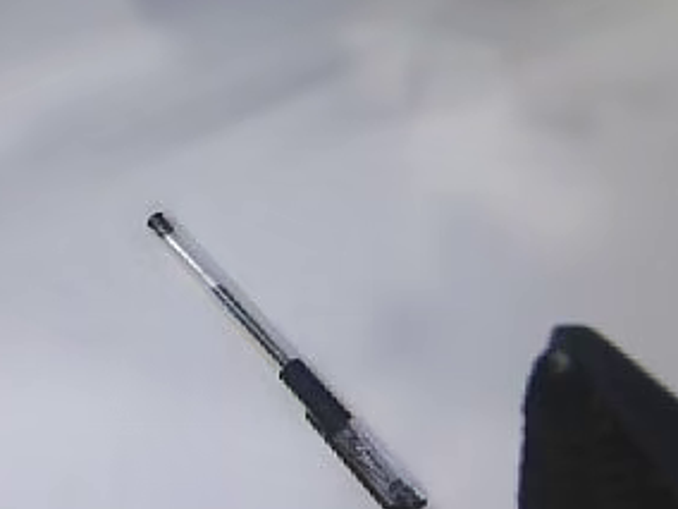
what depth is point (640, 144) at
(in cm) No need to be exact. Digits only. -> 48
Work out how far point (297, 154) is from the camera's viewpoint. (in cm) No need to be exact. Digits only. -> 49
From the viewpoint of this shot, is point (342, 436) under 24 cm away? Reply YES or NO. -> NO
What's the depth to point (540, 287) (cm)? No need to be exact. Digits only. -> 46
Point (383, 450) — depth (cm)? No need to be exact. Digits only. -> 44
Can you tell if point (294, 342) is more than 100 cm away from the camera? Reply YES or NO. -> NO
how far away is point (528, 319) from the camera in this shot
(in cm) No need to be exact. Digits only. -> 46
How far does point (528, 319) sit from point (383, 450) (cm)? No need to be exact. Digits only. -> 7
